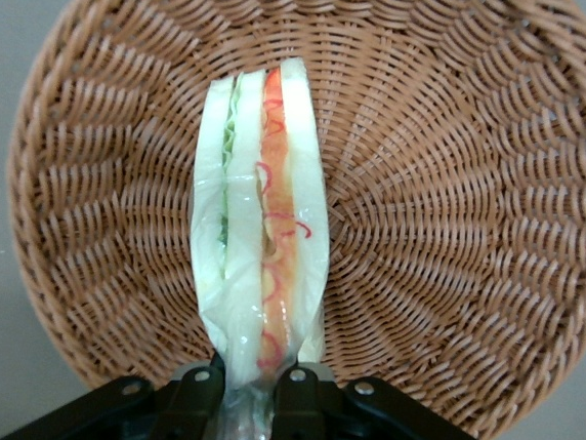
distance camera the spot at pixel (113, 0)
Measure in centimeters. 16.4cm.
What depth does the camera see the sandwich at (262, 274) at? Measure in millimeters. 137mm.
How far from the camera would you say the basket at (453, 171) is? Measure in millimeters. 215mm.
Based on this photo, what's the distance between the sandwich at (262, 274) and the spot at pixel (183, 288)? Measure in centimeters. 12.1cm.
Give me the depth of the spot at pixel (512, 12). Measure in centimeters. 16.2cm.
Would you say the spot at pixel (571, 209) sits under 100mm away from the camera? No.
